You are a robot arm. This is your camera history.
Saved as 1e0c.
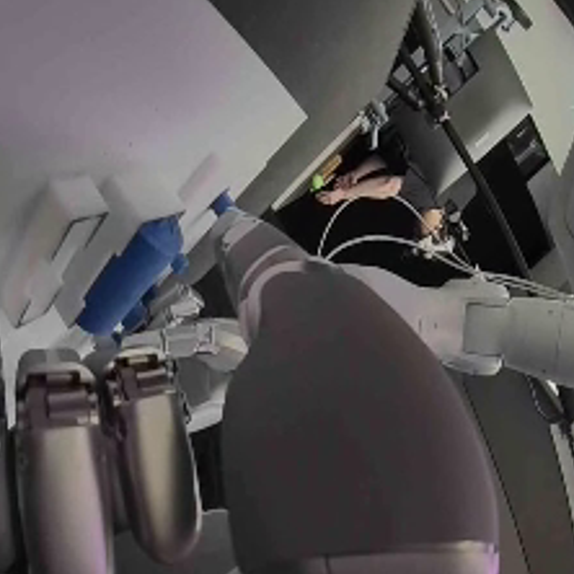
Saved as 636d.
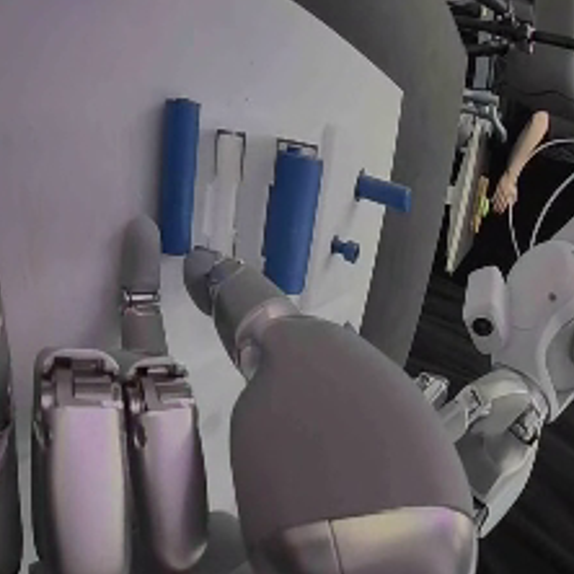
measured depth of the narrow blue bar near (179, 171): 129 mm
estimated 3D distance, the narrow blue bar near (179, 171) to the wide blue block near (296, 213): 62 mm
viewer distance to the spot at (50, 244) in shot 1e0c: 95 mm
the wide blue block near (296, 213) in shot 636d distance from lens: 170 mm
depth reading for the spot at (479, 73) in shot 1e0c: 1295 mm
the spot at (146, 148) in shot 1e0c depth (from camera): 128 mm
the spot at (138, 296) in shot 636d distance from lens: 122 mm
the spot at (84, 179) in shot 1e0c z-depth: 104 mm
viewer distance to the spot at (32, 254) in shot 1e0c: 97 mm
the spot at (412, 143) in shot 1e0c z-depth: 1412 mm
